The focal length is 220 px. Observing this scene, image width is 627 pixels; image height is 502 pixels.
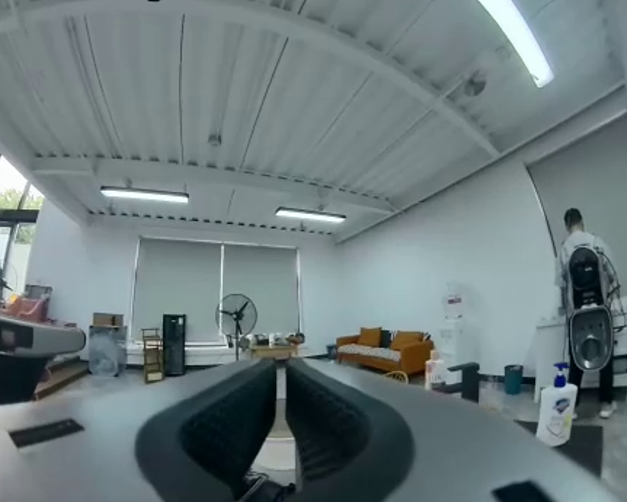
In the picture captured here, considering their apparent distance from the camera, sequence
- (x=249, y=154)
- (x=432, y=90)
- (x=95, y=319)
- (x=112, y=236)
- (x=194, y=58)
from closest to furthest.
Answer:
(x=194, y=58)
(x=432, y=90)
(x=249, y=154)
(x=95, y=319)
(x=112, y=236)

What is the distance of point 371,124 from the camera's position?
6.579 feet

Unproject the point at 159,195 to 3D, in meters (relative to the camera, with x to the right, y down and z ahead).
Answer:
(-1.820, -0.676, 2.193)

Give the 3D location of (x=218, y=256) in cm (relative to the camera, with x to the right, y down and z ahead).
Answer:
(-186.4, 11.4, 407.9)

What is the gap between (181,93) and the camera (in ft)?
4.471

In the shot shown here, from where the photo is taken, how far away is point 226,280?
4.042m

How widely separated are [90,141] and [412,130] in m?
3.398

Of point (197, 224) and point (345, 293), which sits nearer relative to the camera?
point (197, 224)

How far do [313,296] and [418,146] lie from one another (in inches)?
134.22

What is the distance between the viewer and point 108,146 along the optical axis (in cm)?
161.8

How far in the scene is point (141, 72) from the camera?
1.063 m

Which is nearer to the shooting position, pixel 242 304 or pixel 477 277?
pixel 477 277

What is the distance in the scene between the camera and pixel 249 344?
3720mm

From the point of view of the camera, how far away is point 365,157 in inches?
100.04

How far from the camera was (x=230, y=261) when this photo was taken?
4.188 meters

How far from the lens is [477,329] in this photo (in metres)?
2.423

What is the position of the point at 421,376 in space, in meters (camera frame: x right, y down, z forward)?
(1.544, 1.724, 2.733)

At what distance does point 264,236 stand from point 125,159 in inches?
117.23

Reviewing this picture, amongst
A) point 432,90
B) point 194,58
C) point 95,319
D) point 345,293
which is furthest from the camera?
point 345,293

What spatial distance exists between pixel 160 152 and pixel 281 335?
12.180ft

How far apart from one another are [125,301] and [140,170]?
251.1 centimetres

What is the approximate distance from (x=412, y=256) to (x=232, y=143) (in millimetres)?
3051
